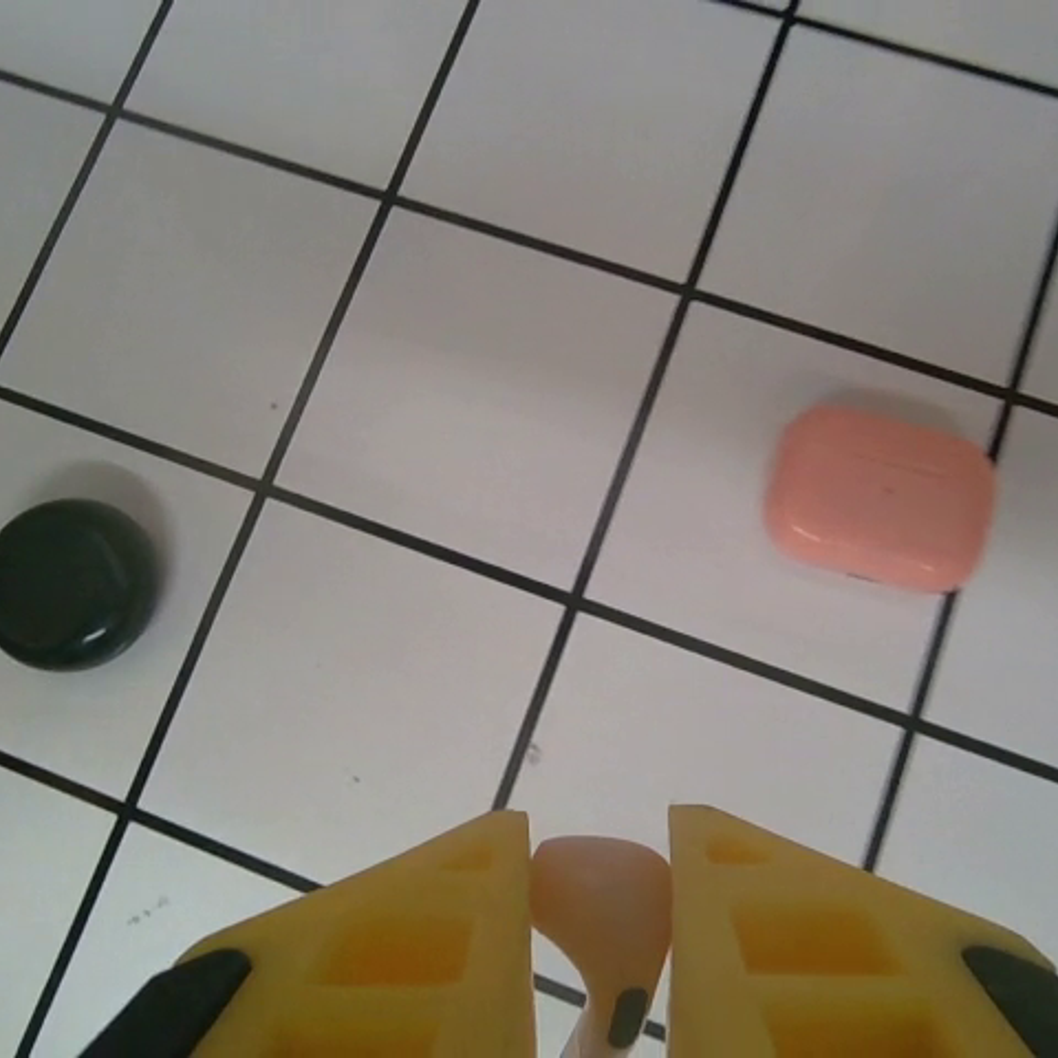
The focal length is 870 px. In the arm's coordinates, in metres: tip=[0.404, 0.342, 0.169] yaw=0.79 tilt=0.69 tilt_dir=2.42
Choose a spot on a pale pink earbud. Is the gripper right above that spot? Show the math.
Pale pink earbud: pixel (600, 904)
Where the gripper would land: (600, 859)
Gap right in the image ~ 0.000 m
Gap up in the image ~ -0.004 m
Image right, in the arm's axes = (cos(yaw), sin(yaw)) = (cos(0.79), sin(0.79)) = (0.704, 0.710)
Image up, in the arm's axes = (-sin(yaw), cos(yaw)) = (-0.710, 0.704)
Move = gap right * image right + gap up * image up = 0.000 * (0.704, 0.710) + (-0.004) * (-0.710, 0.704) = (0.003, -0.003) m
New position = tip + move = (0.404, 0.342) + (0.003, -0.003) = (0.407, 0.339) m
Distance to move = sqrt(0.003**2 + (-0.003)**2) = 0.004 m
Lined up (within 0.02 m)? 0.004 < 0.02, so yes
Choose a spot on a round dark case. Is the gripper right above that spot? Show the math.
Round dark case: pixel (69, 580)
Where the gripper would land: (600, 859)
Gap right in the image ~ -0.152 m
Gap up in the image ~ 0.057 m
Image right, in the arm's axes = (cos(yaw), sin(yaw)) = (cos(0.79), sin(0.79)) = (0.704, 0.710)
Image up, in the arm's axes = (-sin(yaw), cos(yaw)) = (-0.710, 0.704)
Move = gap right * image right + gap up * image up = -0.152 * (0.704, 0.710) + 0.057 * (-0.710, 0.704) = (-0.147, -0.068) m
New position = tip + move = (0.404, 0.342) + (-0.147, -0.068) = (0.257, 0.274) m
Distance to move = sqrt((-0.147)**2 + (-0.068)**2) = 0.162 m
Lined up (within 0.02 m)? 0.162 >= 0.02, so no
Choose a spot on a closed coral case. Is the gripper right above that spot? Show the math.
Closed coral case: pixel (880, 492)
Where the gripper would land: (600, 859)
Gap right in the image ~ 0.070 m
Gap up in the image ~ 0.075 m
Image right, in the arm's axes = (cos(yaw), sin(yaw)) = (cos(0.79), sin(0.79)) = (0.704, 0.710)
Image up, in the arm's axes = (-sin(yaw), cos(yaw)) = (-0.710, 0.704)
Move = gap right * image right + gap up * image up = 0.070 * (0.704, 0.710) + 0.075 * (-0.710, 0.704) = (-0.004, 0.102) m
New position = tip + move = (0.404, 0.342) + (-0.004, 0.102) = (0.400, 0.444) m
Distance to move = sqrt((-0.004)**2 + 0.102**2) = 0.102 m
Lined up (within 0.02 m)? 0.102 >= 0.02, so no
